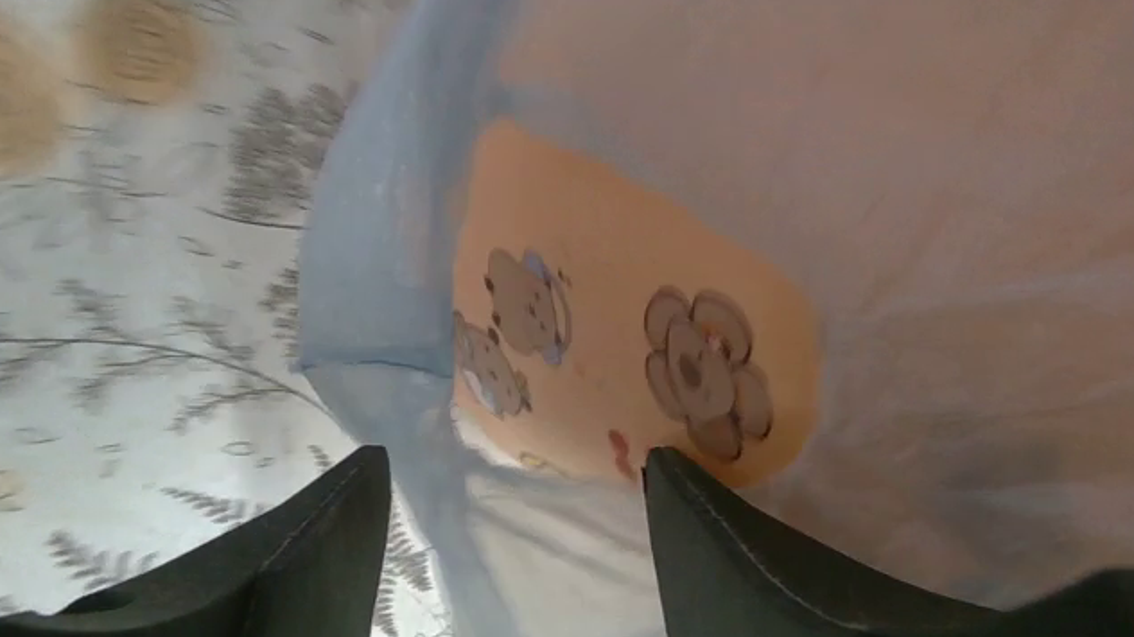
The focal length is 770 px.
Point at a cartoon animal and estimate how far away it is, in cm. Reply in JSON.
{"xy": [706, 381], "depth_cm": 14.0}
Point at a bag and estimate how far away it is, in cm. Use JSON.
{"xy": [1045, 252], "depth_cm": 10.5}
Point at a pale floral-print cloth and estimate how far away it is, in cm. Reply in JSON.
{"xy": [45, 411], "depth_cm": 19.3}
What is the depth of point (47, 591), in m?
0.199
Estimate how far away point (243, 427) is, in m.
0.224
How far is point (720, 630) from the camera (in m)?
0.095
